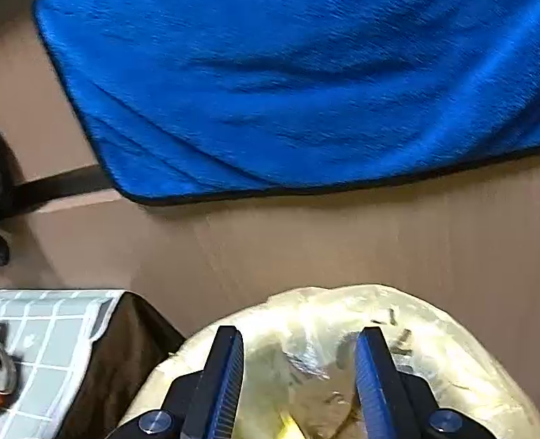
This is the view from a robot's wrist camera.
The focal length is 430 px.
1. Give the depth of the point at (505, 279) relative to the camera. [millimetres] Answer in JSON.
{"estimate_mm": 281}
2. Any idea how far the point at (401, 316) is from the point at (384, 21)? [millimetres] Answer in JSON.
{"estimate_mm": 171}
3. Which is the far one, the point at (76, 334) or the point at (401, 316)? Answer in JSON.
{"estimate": "point at (76, 334)"}
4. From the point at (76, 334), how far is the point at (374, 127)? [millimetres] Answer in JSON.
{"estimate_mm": 293}
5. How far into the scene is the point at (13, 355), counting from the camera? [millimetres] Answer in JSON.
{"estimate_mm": 348}
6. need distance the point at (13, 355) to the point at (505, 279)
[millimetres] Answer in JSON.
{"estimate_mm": 432}
